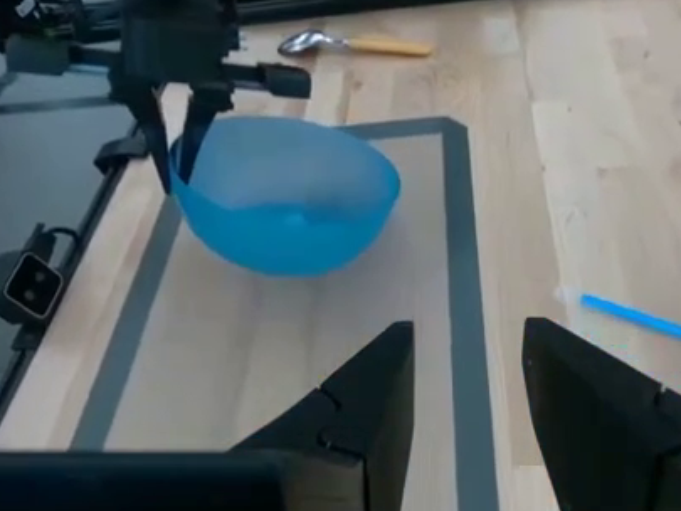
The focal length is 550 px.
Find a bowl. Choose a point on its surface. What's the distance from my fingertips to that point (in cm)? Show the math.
Where the fingertips would meet: at (467, 339), depth ≈ 10.9 cm
Bowl: at (286, 199), depth ≈ 47.6 cm
Ahead = object depth - fingertip depth = 47.6 - 10.9 = 36.7 cm
Right of the fingertips ≈ -12.2 cm
Down from the fingertips ≈ -6.0 cm
Straight-line distance = √(ahead² + right² + down²) = √(36.7² + (-12.2)² + (-6.0)²) = 39.1 cm
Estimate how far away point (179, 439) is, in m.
0.374
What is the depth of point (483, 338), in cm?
39.1
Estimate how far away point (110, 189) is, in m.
0.548
